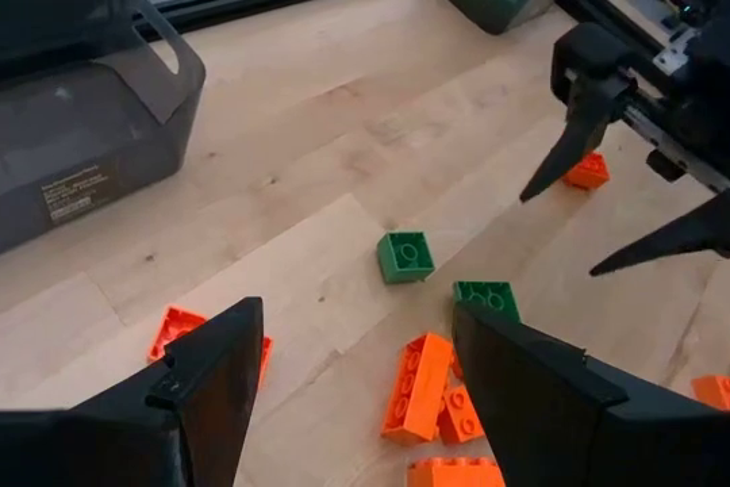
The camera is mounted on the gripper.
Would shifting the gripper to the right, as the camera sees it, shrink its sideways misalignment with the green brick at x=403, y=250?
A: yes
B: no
A: yes
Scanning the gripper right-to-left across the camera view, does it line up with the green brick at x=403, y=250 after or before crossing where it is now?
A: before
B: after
A: before
